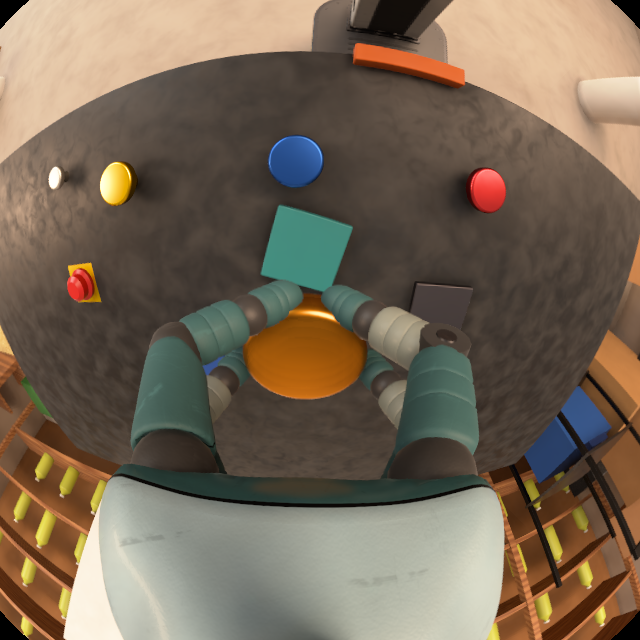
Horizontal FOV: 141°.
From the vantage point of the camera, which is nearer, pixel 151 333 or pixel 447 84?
pixel 447 84

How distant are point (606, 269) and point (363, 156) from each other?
574 mm

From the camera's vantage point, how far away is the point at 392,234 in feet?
0.960

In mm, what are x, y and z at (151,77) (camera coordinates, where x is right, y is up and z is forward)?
(-207, 298, 170)

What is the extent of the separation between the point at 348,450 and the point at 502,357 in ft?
1.211

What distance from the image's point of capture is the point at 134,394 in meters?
0.427

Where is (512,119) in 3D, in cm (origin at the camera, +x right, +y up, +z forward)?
(25.5, 26.5, 20.3)

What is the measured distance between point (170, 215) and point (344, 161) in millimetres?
218

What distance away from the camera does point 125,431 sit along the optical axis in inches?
19.78

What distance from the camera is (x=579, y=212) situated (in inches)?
10.11

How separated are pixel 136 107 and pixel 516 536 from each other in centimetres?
313.1

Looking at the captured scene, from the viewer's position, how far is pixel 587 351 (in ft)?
1.372

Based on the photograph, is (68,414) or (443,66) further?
(68,414)

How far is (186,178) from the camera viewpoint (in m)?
0.248

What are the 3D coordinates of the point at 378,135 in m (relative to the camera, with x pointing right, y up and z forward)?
(0.065, 0.204, 0.233)

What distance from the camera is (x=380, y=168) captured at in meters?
0.253

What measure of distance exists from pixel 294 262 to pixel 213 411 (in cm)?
22.2

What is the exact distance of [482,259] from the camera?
0.307 m

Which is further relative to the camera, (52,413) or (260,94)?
(52,413)

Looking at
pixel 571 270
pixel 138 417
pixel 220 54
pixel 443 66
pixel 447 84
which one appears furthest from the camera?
pixel 220 54

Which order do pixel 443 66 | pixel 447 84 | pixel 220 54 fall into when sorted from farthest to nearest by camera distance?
pixel 220 54
pixel 447 84
pixel 443 66

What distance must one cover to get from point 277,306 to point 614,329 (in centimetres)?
314.1

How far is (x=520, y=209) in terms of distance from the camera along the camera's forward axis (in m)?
0.268
